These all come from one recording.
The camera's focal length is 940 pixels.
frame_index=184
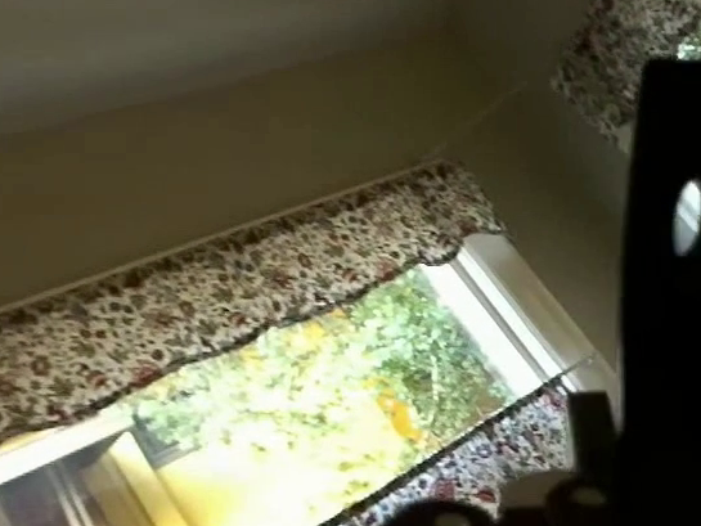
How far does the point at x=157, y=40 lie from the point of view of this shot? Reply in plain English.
2.27m from the camera.
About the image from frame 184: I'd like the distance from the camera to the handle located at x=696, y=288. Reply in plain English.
0.12m.
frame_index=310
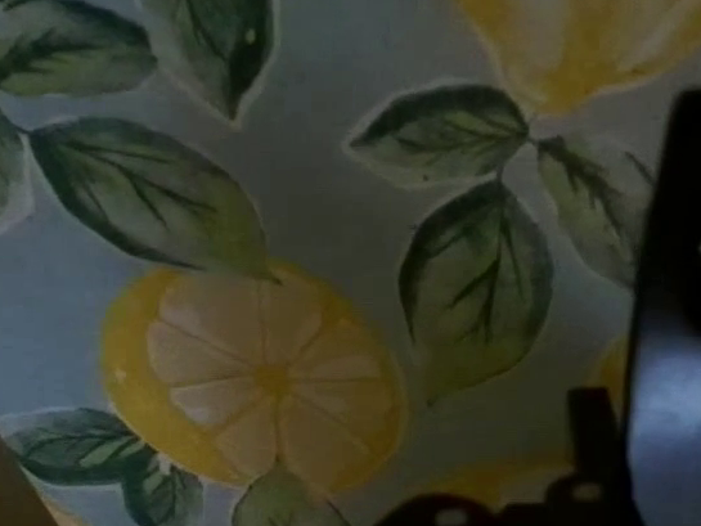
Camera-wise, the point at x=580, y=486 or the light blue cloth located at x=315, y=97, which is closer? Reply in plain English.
the point at x=580, y=486
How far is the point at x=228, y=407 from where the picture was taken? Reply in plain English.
I'd say 0.26m.
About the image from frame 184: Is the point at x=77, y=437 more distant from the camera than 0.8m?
yep
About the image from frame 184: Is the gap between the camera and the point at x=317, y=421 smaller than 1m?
nope
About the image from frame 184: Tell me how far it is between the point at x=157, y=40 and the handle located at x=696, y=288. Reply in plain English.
Just about 2.25m.
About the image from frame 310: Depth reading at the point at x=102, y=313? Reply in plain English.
The depth is 0.25m.
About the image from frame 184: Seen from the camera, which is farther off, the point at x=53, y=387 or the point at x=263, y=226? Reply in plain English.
the point at x=263, y=226
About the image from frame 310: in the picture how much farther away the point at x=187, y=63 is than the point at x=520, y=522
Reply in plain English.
0.09m.
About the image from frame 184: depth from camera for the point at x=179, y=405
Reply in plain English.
2.05m, roughly.
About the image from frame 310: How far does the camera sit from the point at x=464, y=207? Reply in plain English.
Looks like 0.22m.
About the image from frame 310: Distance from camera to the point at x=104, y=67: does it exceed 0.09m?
yep
